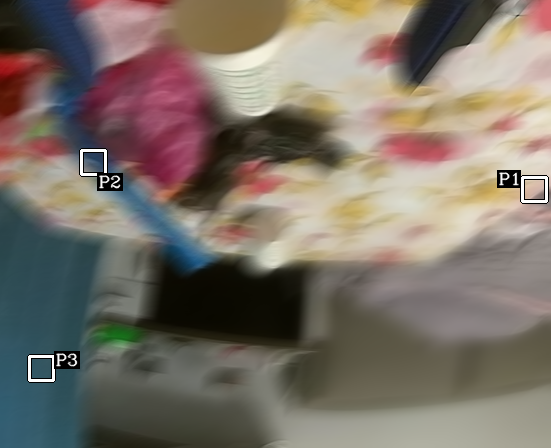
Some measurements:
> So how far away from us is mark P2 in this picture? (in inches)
I'd estimate 8.8 in.
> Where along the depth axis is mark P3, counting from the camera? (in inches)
It's 37.4 in away.
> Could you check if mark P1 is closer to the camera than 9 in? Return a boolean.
False
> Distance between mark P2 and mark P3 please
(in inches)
42.3 in
